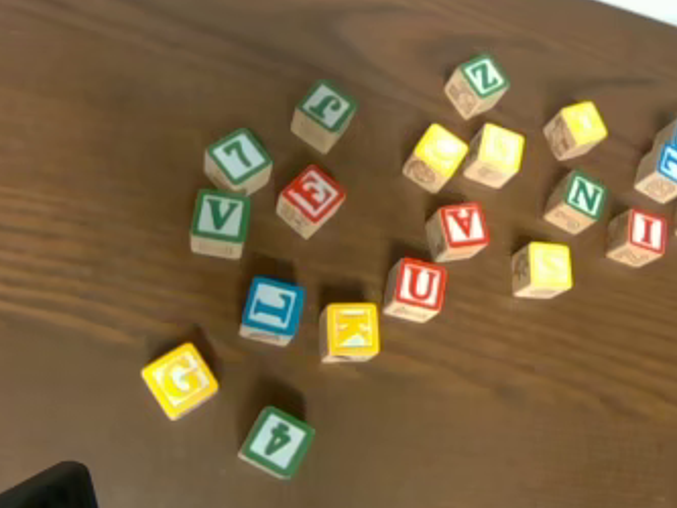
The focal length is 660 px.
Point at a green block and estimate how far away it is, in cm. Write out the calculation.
Pixel: (279, 437)
Endpoints: (264, 470), (290, 418)
Span in pixels = sqrt((290 - 264)**2 + (470 - 418)**2) = 58 px
Real span ~ 3.1 cm
Distance = focal length * real span / span in pixels = 660 * 3.1 / 58 = 35.3 cm
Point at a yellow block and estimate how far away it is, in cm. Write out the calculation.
Pixel: (352, 318)
Endpoints: (352, 303), (352, 356)
Span in pixels = 356 - 303 = 53 px
Real span ~ 3.1 cm
Distance = focal length * real span / span in pixels = 660 * 3.1 / 53 = 38.6 cm
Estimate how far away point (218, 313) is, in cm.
39.8
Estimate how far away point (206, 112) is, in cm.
43.3
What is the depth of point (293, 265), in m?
0.42
